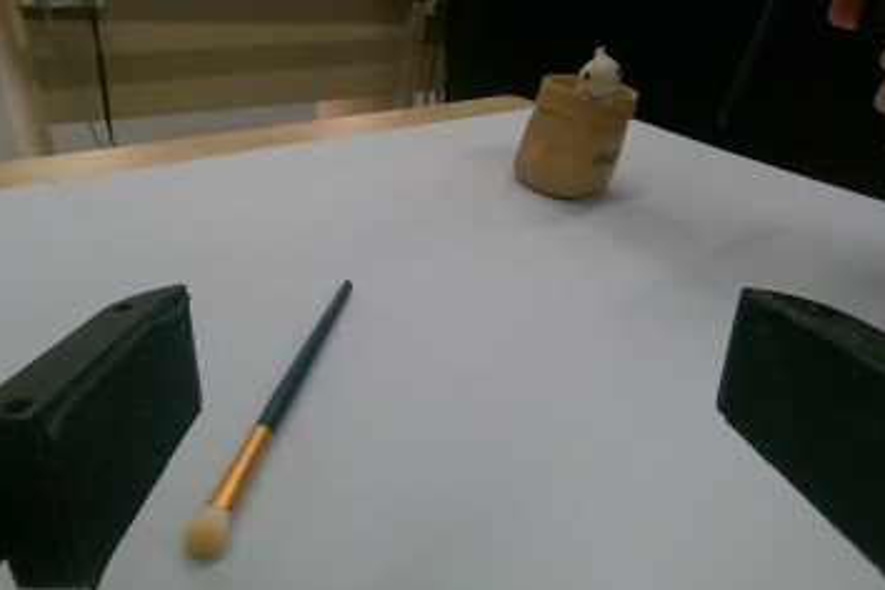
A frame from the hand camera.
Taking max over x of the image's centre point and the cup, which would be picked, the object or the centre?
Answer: the object
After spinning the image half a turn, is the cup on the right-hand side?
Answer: no
